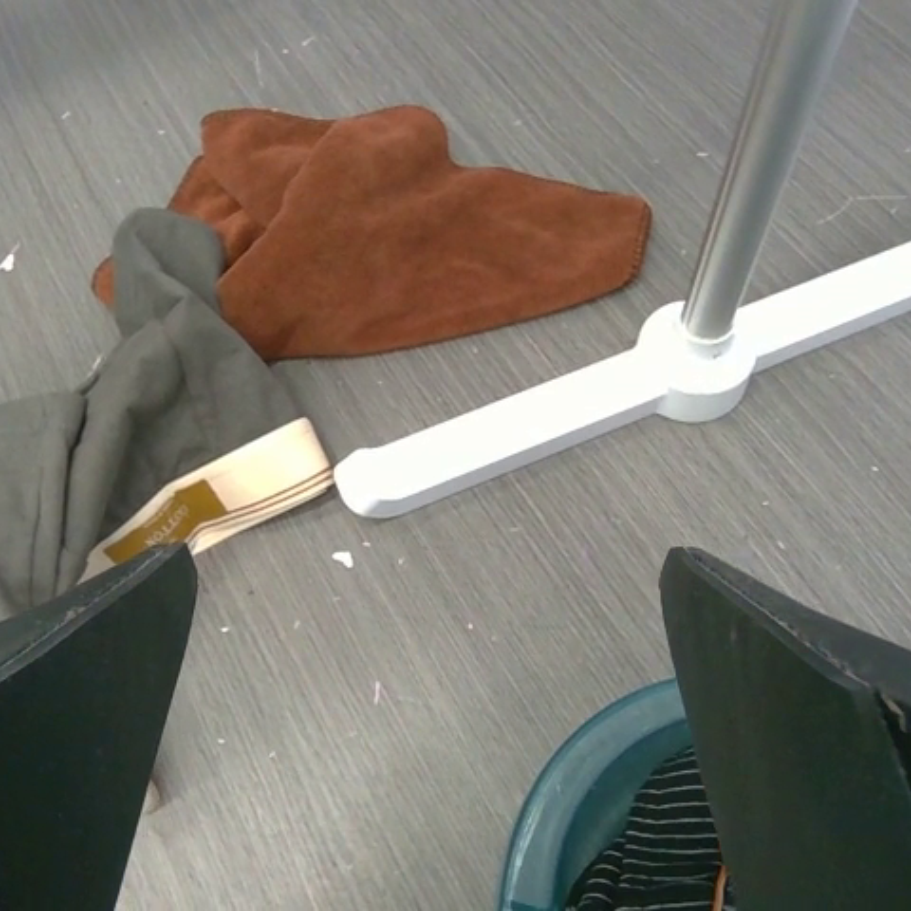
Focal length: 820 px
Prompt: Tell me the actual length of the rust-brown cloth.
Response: It's 23.5cm long.

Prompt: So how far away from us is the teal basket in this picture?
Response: Estimated at 26.4cm.

